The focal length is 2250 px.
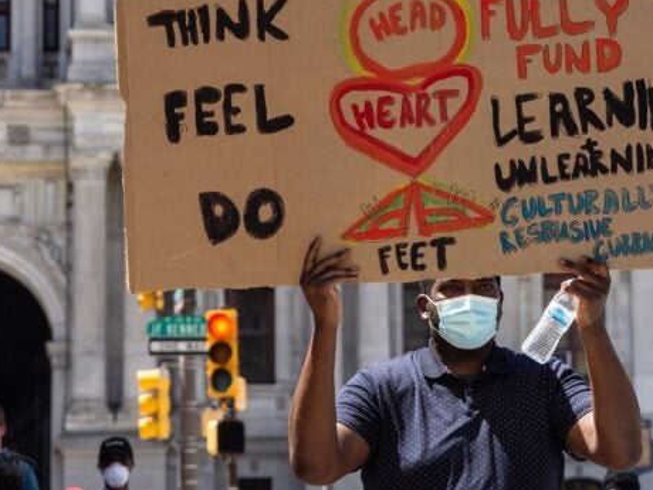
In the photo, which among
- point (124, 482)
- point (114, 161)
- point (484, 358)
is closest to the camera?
point (484, 358)

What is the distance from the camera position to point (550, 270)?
6884 mm

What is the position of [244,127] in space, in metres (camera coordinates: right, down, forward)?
(-0.26, -0.37, 7.05)

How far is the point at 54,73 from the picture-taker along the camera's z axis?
4145 centimetres

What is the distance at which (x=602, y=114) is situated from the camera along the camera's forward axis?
705 cm

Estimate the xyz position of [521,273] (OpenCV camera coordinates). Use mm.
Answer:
(597, 87, 6896)

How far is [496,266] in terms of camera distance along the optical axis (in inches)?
273

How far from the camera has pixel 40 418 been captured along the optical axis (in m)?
42.1

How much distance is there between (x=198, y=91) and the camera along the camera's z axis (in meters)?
7.09

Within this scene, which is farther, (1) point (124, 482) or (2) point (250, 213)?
(1) point (124, 482)

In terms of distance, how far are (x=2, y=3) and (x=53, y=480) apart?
884 cm

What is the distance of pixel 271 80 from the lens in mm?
7070

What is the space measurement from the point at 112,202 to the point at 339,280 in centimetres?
3439

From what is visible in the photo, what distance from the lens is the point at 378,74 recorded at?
7.05 m

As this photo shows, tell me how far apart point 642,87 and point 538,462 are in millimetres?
1246

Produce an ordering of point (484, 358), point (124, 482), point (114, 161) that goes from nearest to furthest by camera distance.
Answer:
point (484, 358)
point (124, 482)
point (114, 161)

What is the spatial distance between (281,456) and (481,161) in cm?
3368

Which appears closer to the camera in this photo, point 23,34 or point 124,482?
point 124,482

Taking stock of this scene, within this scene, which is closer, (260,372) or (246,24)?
(246,24)

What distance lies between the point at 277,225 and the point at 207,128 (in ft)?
1.32

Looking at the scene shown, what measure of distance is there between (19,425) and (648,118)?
36.2 meters

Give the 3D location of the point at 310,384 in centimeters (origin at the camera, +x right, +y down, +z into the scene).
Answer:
(-5, 41, 661)

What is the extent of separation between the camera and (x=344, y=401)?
22.6 ft
